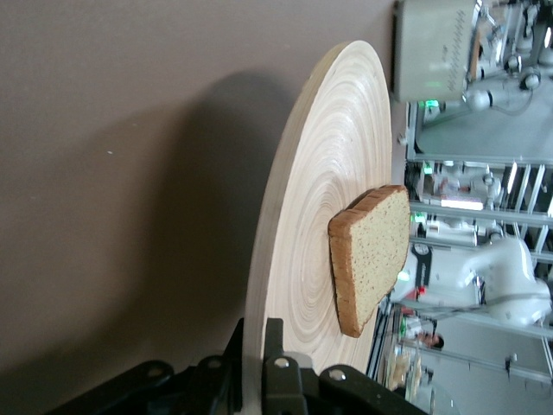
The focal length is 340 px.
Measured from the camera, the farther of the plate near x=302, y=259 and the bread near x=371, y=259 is the bread.
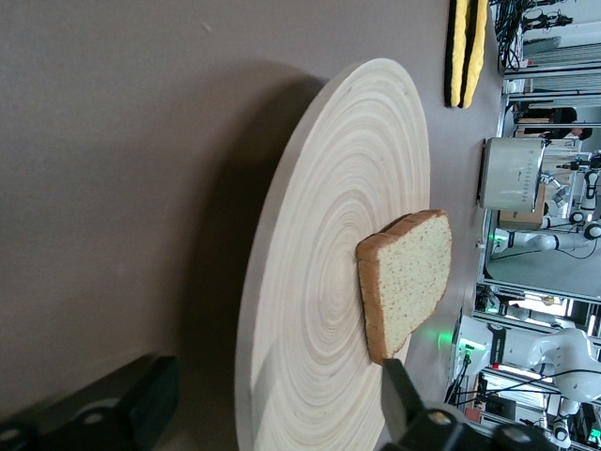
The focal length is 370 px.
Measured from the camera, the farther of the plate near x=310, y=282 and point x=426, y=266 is point x=426, y=266.
